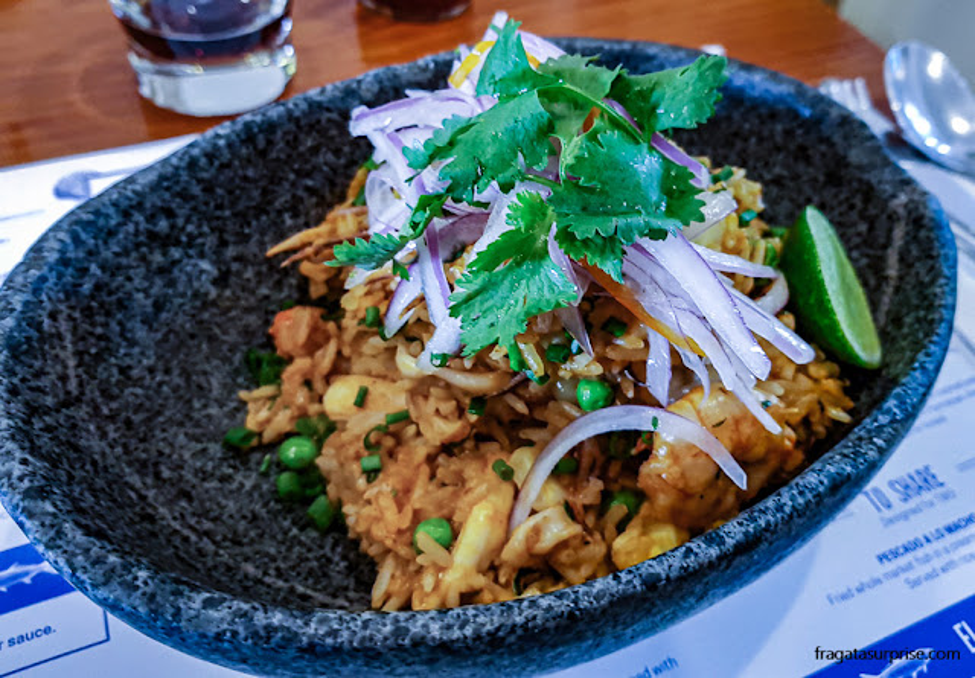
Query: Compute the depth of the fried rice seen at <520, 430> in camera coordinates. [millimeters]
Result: That's 280 millimetres.
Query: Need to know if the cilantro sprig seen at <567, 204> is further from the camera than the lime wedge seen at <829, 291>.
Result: Nope.
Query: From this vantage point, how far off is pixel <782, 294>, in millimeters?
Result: Approximately 289 millimetres.
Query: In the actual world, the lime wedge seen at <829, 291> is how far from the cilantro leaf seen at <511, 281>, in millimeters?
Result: Straight line: 90 millimetres.
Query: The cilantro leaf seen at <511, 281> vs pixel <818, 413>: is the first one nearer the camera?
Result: Yep.
